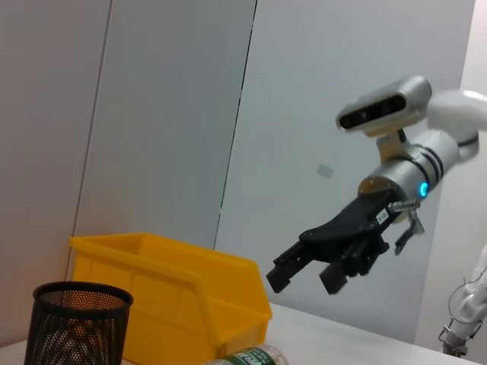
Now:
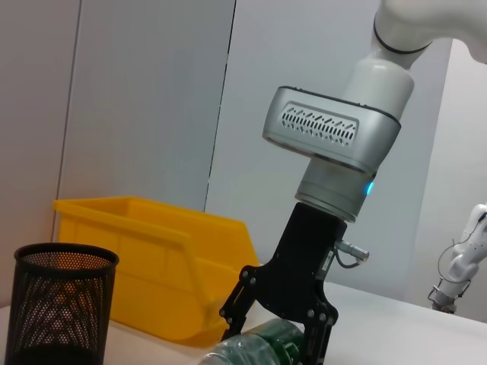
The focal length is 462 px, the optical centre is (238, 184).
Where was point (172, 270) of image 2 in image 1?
[184, 310]
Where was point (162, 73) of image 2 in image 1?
[177, 113]
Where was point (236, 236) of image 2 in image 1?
[247, 275]
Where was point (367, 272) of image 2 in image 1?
[378, 313]
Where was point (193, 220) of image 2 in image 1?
[205, 258]
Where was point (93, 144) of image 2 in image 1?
[110, 182]
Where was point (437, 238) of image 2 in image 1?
[449, 277]
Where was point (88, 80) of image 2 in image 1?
[107, 122]
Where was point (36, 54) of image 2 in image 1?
[60, 97]
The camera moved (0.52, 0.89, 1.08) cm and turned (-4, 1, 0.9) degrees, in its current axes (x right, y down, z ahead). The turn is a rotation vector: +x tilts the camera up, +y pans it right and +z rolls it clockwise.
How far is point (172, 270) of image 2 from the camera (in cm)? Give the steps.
Same point in image 1: (184, 310)
Lens distortion: small
Corrected for the turn = (184, 310) rotated by (4, -1, -0.9) degrees = (178, 277)
Disparity in y = 277 - 270 = 7 px, too small to triangulate
Depth by eye ≈ 47.6 cm
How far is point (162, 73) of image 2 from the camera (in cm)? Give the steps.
Same point in image 1: (177, 113)
Lens distortion: small
Corrected for the turn = (177, 113) rotated by (4, -1, -0.9) degrees = (167, 80)
Disparity in y = 80 - 73 = 7 px, too small to triangulate
Depth by eye ≈ 71.3 cm
